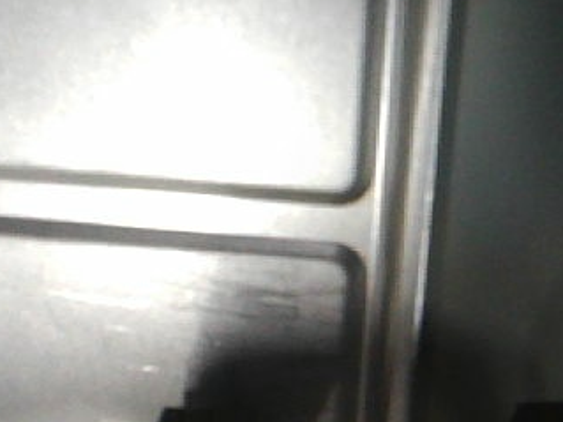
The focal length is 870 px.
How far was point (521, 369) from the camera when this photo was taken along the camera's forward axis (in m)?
0.13

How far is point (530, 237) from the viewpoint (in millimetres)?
127

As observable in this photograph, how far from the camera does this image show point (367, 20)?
0.388 ft

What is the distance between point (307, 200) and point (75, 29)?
0.129ft

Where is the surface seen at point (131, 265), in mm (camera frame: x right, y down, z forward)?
(-22, 8, 132)

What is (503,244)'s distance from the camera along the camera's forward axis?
0.13 metres

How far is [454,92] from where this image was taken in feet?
0.40

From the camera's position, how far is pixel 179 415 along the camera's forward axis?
0.11 m

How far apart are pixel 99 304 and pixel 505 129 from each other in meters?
0.07

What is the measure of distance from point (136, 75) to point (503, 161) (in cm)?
5.3

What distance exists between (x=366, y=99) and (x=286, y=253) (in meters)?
0.03

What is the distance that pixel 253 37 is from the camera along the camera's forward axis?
12.1 cm

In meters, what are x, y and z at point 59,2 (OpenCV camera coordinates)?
(-0.030, -0.028, 0.122)

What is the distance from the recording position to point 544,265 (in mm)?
128

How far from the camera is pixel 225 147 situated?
0.12 metres

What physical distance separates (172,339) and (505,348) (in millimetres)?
51

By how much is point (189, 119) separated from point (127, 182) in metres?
0.01

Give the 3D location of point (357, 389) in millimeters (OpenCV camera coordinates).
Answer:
(12, 27, 133)
